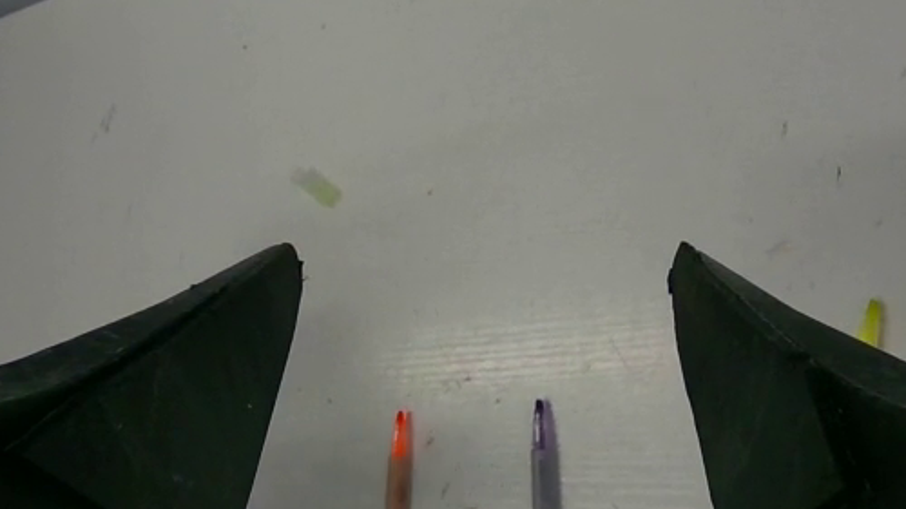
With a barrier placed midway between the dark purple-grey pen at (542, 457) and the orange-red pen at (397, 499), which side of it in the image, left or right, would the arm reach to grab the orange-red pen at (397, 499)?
left
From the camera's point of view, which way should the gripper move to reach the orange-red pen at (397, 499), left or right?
left
